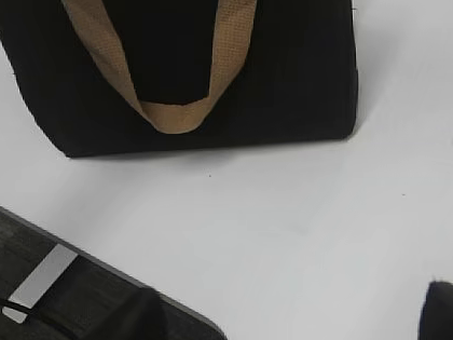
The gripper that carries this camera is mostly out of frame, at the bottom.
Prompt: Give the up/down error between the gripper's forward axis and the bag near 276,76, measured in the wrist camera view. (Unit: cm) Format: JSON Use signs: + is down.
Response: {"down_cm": -1.2}

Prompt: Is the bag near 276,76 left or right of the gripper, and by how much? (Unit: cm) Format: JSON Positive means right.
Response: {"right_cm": -0.7}

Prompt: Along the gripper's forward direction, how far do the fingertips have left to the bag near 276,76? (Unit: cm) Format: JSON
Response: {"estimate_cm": 26.7}

